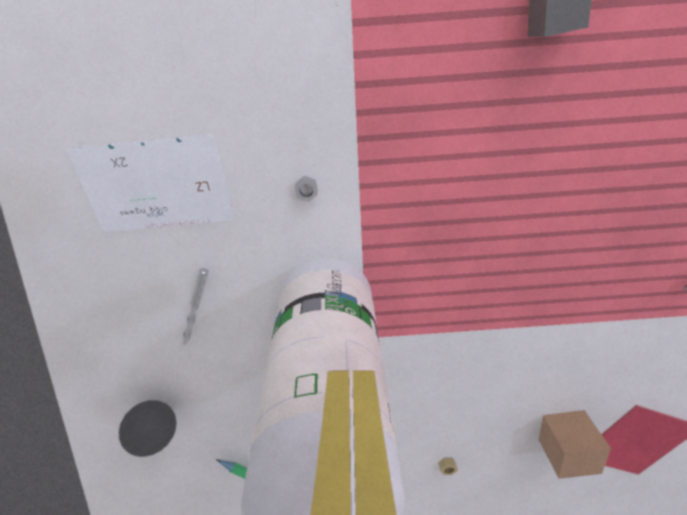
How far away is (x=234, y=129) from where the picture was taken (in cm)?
21.9

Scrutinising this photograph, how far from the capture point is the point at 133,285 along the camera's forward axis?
0.270 m

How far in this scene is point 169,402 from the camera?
13.08 inches

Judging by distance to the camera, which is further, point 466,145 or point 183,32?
point 466,145

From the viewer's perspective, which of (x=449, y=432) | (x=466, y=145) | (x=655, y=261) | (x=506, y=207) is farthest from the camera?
(x=449, y=432)

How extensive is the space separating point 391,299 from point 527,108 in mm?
150

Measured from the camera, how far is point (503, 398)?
1.126 feet

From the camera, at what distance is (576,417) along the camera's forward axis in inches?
13.75

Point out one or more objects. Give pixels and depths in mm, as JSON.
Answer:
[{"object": "block", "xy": [557, 16], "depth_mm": 180}, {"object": "nut", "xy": [306, 195], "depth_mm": 236}, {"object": "bottle", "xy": [295, 383], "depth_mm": 172}, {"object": "cube", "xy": [573, 444], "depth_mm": 329}, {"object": "ball", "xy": [147, 428], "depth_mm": 297}, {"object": "tile", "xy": [642, 439], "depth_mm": 376}]

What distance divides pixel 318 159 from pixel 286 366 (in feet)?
0.396

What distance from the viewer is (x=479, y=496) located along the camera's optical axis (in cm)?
42.4

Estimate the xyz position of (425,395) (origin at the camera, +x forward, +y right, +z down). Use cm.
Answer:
(33.8, 7.3, 12.2)

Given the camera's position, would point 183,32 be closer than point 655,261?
Yes

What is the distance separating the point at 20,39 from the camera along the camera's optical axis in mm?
193

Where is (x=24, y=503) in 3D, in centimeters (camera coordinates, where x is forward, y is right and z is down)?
(172.9, -144.4, 111.4)

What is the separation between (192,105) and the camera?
21.2 cm

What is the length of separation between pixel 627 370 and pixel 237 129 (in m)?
0.367

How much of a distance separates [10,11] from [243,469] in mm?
384
